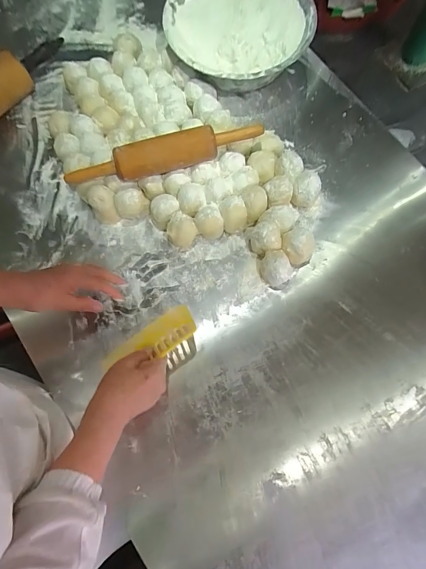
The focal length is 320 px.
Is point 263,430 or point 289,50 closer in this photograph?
point 263,430

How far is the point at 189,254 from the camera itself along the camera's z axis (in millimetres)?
585

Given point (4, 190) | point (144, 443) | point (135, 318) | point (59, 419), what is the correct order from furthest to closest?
point (4, 190) → point (135, 318) → point (144, 443) → point (59, 419)

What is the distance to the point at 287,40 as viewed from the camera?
651 millimetres

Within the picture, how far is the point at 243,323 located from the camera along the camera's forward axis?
1.777 feet

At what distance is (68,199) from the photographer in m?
0.63

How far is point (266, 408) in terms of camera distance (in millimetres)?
494

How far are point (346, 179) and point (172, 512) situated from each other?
66.2 cm

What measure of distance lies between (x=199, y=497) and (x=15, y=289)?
0.40 m

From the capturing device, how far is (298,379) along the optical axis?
51.0 cm

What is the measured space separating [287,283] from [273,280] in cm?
3.4

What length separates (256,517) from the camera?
0.45 m

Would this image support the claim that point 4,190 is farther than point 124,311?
Yes

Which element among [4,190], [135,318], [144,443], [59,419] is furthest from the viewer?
[4,190]

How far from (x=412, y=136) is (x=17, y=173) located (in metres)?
1.70

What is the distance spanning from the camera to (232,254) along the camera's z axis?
583mm

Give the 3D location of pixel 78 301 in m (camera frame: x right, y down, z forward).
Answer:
(-0.196, 0.027, 0.469)

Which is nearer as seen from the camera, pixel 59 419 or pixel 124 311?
pixel 59 419

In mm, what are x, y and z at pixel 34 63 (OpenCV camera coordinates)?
(-368, -451, 719)

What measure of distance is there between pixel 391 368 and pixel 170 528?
1.390ft

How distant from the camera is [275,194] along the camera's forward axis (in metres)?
0.57

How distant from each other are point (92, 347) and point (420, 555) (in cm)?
59.6

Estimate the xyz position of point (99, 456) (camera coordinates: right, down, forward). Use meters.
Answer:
(-0.128, 0.195, 0.344)
